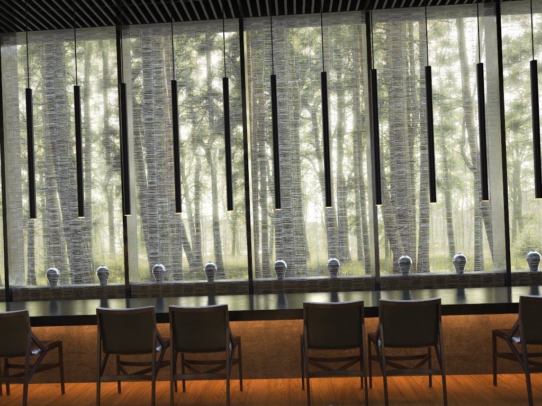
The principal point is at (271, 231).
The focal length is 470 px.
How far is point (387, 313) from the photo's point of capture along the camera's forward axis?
3.55m

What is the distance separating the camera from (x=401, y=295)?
4.55 metres

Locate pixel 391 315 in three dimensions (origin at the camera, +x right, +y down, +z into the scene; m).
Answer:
(0.91, 0.64, 3.55)

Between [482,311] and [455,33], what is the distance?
17412 mm

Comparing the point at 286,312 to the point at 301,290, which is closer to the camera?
the point at 286,312

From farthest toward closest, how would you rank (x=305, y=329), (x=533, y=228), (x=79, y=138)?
(x=533, y=228)
(x=79, y=138)
(x=305, y=329)

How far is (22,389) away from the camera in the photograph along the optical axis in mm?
4310

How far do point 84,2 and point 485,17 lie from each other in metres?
4.69

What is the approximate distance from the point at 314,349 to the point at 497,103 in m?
3.82

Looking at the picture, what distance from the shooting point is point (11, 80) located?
19.1 ft

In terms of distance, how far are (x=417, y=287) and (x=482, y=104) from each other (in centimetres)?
222

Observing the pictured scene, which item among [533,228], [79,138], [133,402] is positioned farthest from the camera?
[533,228]

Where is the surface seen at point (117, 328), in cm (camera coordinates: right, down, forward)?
(-120, 76, 366)

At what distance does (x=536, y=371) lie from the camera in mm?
3466

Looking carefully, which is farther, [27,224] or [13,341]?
[27,224]

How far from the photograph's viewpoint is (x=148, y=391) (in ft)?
13.6

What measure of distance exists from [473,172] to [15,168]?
5560mm

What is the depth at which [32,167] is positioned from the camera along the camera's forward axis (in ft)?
14.8

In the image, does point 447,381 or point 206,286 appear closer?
point 447,381

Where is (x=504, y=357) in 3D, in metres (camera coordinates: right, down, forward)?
(1.91, 1.04, 3.84)

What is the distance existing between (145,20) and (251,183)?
91.7 inches

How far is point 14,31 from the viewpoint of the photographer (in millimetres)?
5718

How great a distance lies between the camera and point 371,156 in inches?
217
